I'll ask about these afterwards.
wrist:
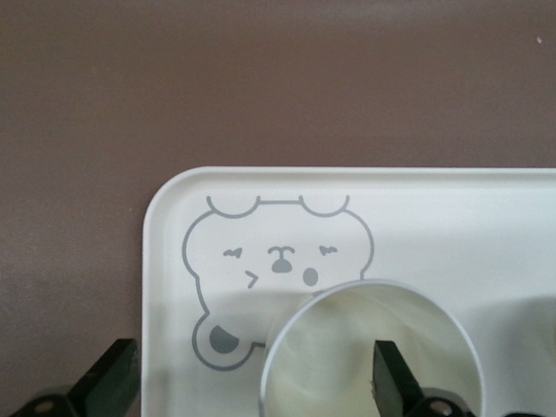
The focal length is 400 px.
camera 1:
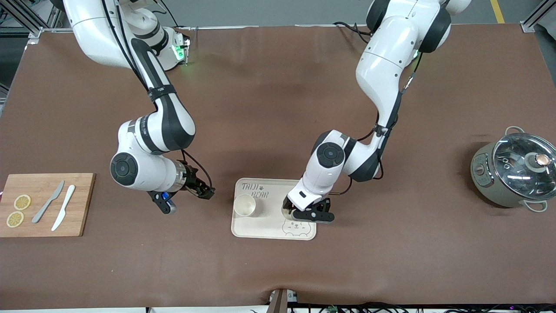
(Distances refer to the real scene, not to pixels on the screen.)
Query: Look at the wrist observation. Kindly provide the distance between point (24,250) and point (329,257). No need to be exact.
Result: Best guess: 6 inches.
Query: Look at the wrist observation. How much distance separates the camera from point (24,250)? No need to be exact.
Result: Roughly 8 inches.
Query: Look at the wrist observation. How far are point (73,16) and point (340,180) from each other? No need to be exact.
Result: Somewhere around 7 inches.
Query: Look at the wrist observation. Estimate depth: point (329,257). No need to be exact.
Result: 9 inches or so.
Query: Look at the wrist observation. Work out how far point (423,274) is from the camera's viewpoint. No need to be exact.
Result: 9 inches.
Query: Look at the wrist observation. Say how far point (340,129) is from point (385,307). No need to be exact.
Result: Approximately 4 inches.
